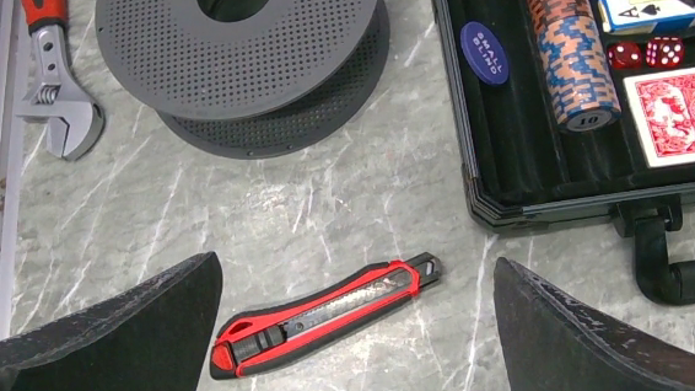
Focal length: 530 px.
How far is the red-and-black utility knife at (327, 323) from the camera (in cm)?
34.3
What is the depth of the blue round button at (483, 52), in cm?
35.3
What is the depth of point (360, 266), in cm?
36.0
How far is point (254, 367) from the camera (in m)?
0.335
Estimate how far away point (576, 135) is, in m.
0.350
